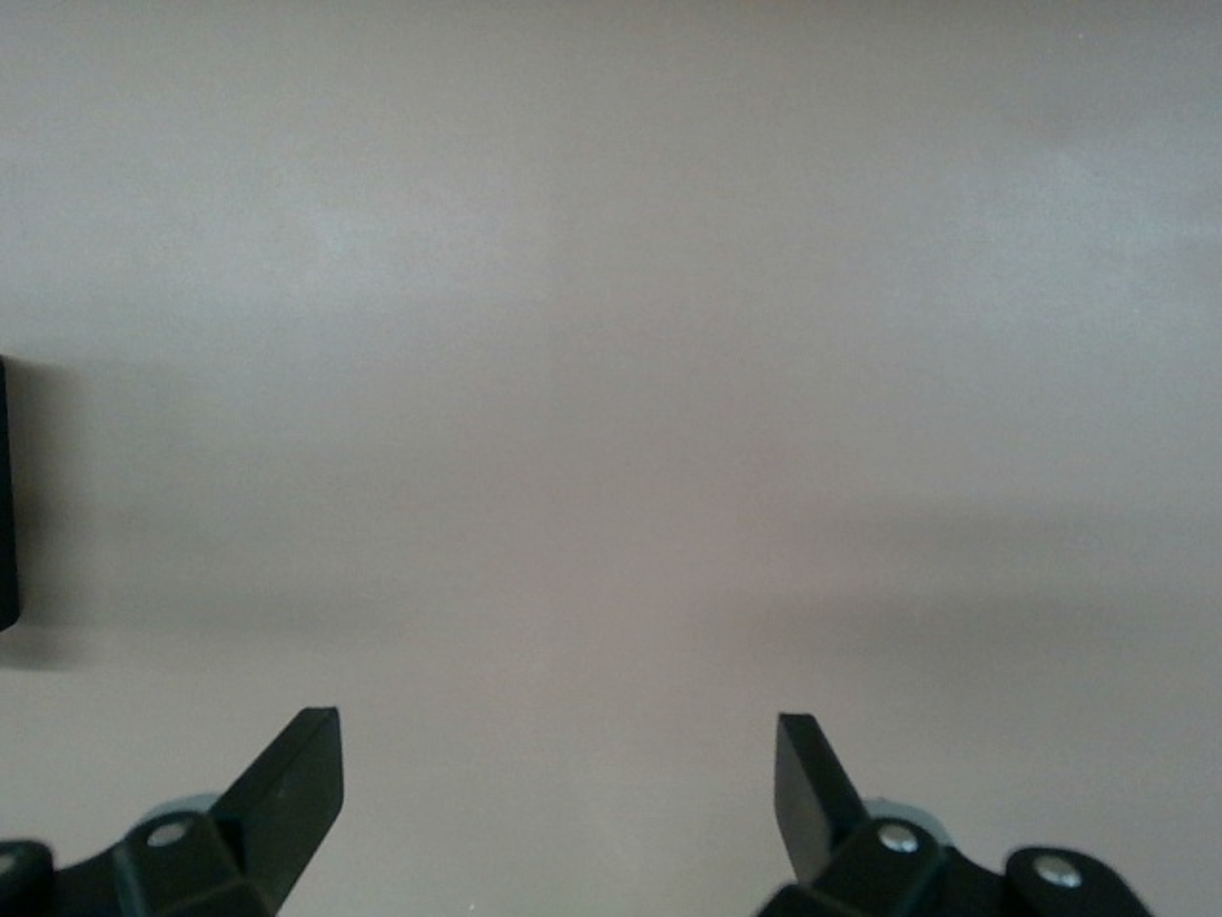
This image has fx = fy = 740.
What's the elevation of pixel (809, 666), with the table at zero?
0.000m

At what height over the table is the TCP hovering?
0.397m

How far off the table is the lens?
0.549m

